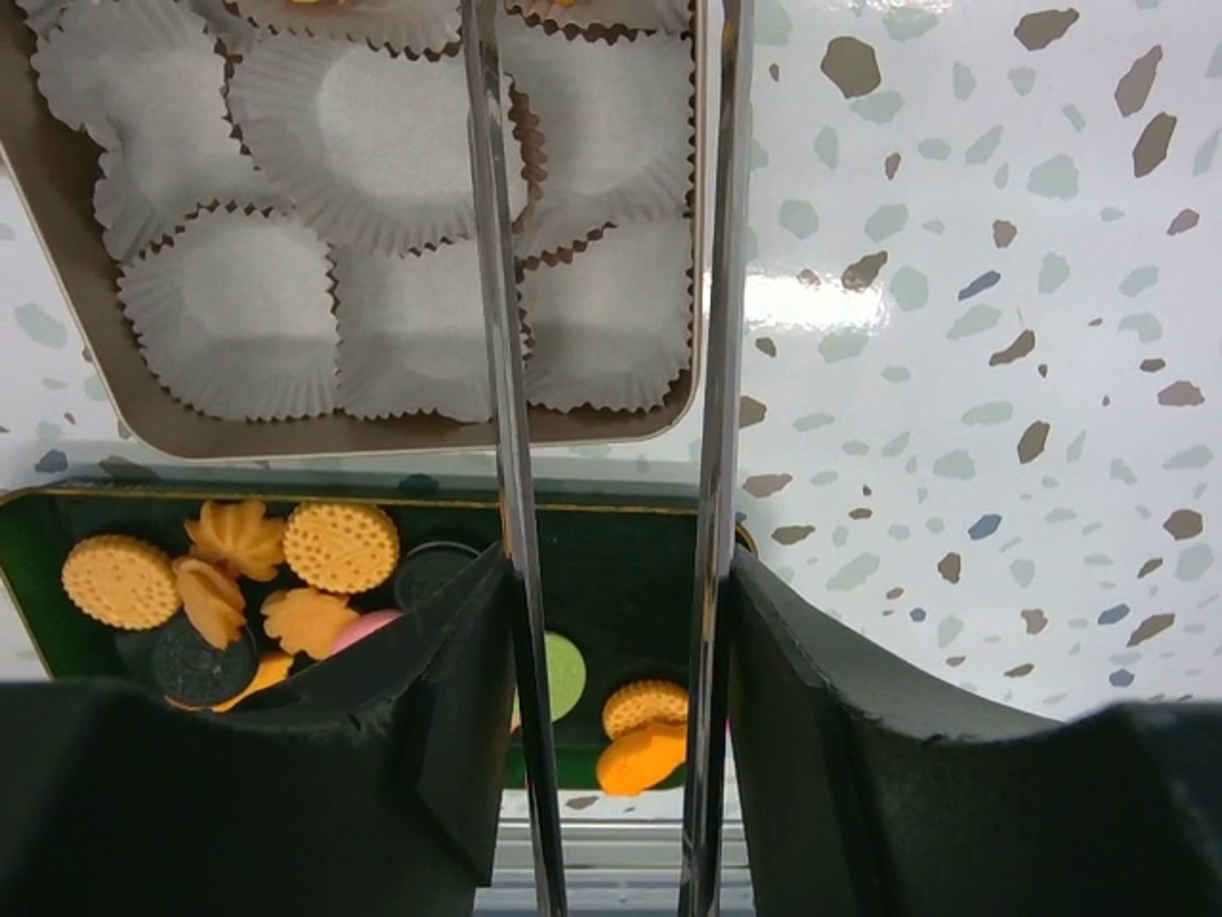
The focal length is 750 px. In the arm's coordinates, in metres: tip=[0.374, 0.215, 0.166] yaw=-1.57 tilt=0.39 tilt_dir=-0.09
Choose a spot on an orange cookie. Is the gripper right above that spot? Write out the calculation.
Orange cookie: at (117, 577)
Going straight down, the gripper lands at: (609, 349)
Offset right in the image ≈ -0.213 m
Offset up in the image ≈ -0.103 m
Image right, in the arm's axes = (cos(yaw), sin(yaw)) = (cos(-1.57), sin(-1.57)) = (0.001, -1.000)
Image up, in the arm's axes = (-sin(yaw), cos(yaw)) = (1.000, 0.001)
Move = offset right · image right + offset up · image up = -0.213 · (0.001, -1.000) + (-0.103) · (1.000, 0.001) = (-0.103, 0.213) m
Target = tip + move = (0.374, 0.215) + (-0.103, 0.213) = (0.271, 0.428) m
Distance to move = √((-0.103)² + 0.213²) = 0.237 m
Lined up (within 0.02 m)? 0.237 ≥ 0.02, so no
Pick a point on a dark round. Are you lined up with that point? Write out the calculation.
Dark round: at (434, 562)
Going straight down, the gripper lands at: (609, 349)
Offset right in the image ≈ -0.076 m
Offset up in the image ≈ -0.097 m
Image right, in the arm's axes = (cos(yaw), sin(yaw)) = (cos(-1.57), sin(-1.57)) = (0.001, -1.000)
Image up, in the arm's axes = (-sin(yaw), cos(yaw)) = (1.000, 0.001)
Move = offset right · image right + offset up · image up = -0.076 · (0.001, -1.000) + (-0.097) · (1.000, 0.001) = (-0.097, 0.076) m
Target = tip + move = (0.374, 0.215) + (-0.097, 0.076) = (0.277, 0.291) m
Distance to move = √((-0.097)² + 0.076²) = 0.123 m
Lined up (within 0.02 m)? 0.123 ≥ 0.02, so no
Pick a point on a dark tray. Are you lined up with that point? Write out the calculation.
Dark tray: at (617, 554)
Going straight down, the gripper lands at: (609, 349)
Offset right in the image ≈ 0.002 m
Offset up in the image ≈ -0.106 m
Image right, in the arm's axes = (cos(yaw), sin(yaw)) = (cos(-1.57), sin(-1.57)) = (0.001, -1.000)
Image up, in the arm's axes = (-sin(yaw), cos(yaw)) = (1.000, 0.001)
Move = offset right · image right + offset up · image up = 0.002 · (0.001, -1.000) + (-0.106) · (1.000, 0.001) = (-0.106, -0.002) m
Target = tip + move = (0.374, 0.215) + (-0.106, -0.002) = (0.268, 0.213) m
Distance to move = √((-0.106)² + (-0.002)²) = 0.106 m
Lined up (within 0.02 m)? 0.106 ≥ 0.02, so no
